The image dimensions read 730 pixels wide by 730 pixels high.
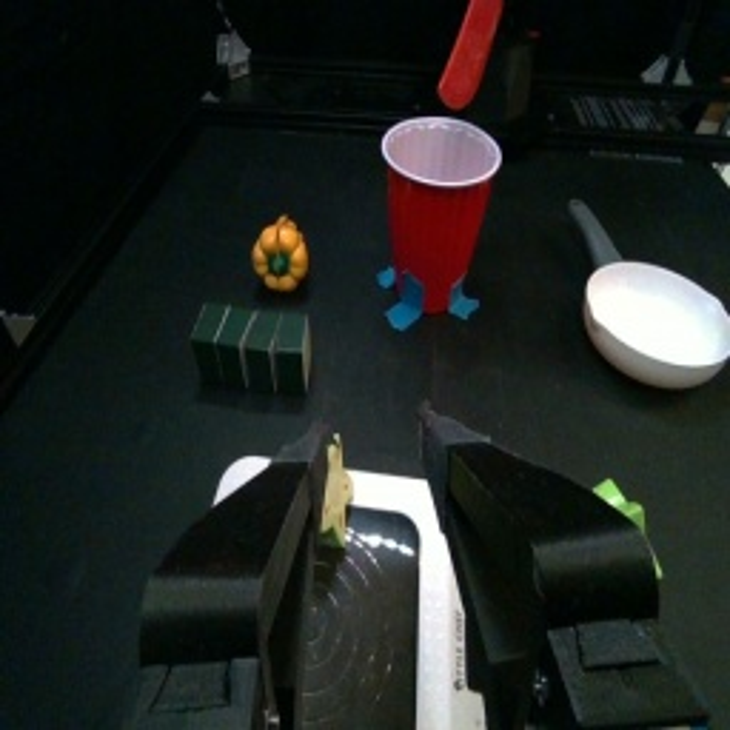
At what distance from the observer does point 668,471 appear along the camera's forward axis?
260 millimetres

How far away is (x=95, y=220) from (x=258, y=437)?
0.223 m

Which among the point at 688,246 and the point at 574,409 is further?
the point at 688,246

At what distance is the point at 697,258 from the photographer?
379 mm

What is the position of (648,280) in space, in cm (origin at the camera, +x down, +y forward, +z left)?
(-5.0, 33.6, -21.4)

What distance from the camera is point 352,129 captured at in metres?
0.504

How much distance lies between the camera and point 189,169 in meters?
0.449

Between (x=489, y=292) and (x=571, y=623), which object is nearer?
(x=571, y=623)

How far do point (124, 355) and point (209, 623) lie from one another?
10.98 inches

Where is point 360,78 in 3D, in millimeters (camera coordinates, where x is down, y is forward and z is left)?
(-293, 598, 8)

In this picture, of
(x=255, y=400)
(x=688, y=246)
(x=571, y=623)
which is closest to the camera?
(x=571, y=623)

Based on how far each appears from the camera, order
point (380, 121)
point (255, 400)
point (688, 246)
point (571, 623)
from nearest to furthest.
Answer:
point (571, 623)
point (255, 400)
point (688, 246)
point (380, 121)

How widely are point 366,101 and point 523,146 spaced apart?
0.647 ft

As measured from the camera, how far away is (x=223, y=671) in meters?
0.068

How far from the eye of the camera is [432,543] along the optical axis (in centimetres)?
22.0

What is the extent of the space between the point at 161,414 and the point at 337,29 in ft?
1.660

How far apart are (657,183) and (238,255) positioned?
41.3cm

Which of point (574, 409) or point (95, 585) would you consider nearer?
point (95, 585)

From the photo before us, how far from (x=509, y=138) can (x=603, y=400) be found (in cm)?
26.9

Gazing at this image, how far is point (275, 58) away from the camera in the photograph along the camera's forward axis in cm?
62.3

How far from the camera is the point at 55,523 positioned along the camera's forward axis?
0.236 meters

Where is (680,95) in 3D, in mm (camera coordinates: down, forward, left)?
(-267, 576, -408)

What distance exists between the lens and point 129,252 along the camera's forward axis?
0.370m
